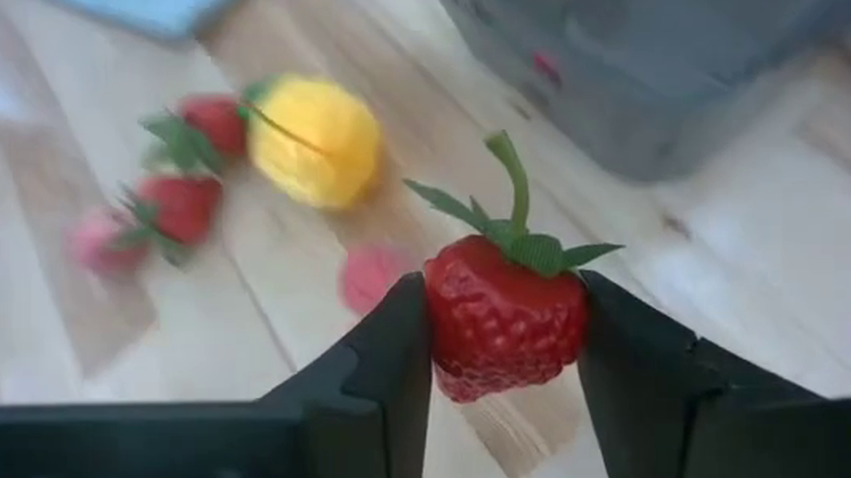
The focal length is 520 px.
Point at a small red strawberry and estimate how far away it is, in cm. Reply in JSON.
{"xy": [200, 133], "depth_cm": 22.7}
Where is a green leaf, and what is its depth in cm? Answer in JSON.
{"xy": [537, 250], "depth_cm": 9.7}
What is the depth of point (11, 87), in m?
0.320
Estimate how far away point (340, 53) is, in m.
0.254
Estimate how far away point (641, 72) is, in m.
0.206
